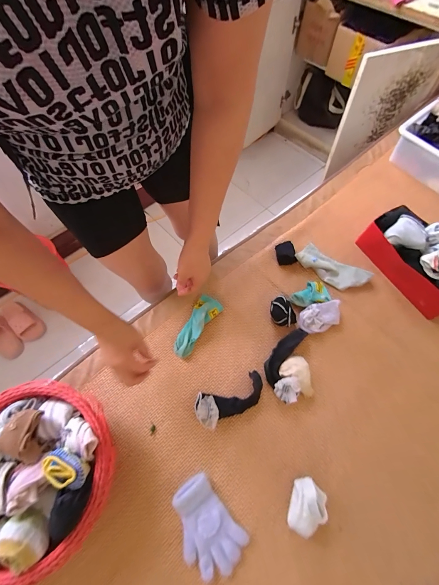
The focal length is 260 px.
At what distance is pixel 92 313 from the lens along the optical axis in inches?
16.97

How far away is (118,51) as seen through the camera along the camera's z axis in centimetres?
21.0

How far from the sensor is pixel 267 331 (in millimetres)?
643

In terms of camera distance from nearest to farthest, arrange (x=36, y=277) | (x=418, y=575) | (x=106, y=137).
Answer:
(x=106, y=137)
(x=36, y=277)
(x=418, y=575)

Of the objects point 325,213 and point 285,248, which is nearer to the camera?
point 285,248

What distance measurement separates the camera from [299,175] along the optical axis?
1.605m

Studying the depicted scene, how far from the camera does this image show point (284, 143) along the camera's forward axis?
1.635 m

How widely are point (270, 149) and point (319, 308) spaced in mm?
1410

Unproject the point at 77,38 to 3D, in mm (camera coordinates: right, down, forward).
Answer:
(-103, -184, 189)

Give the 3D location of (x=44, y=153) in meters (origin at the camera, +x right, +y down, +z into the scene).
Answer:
(-0.235, -0.187, 0.350)

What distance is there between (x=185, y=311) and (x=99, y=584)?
0.515m

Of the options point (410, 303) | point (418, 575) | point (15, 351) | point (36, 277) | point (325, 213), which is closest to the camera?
point (36, 277)

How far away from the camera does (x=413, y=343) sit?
647 mm

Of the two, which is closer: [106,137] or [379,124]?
[106,137]

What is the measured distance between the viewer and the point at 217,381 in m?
0.592

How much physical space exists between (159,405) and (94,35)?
572 millimetres

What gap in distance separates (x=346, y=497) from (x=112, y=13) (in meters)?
0.742

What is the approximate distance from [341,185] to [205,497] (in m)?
0.903

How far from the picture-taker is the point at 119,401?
562 millimetres

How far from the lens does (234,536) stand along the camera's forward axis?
1.507 ft

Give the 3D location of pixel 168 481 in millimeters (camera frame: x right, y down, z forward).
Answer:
(-99, 364, 502)

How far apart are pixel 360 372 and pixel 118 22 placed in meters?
0.692

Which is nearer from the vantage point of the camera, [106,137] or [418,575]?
[106,137]
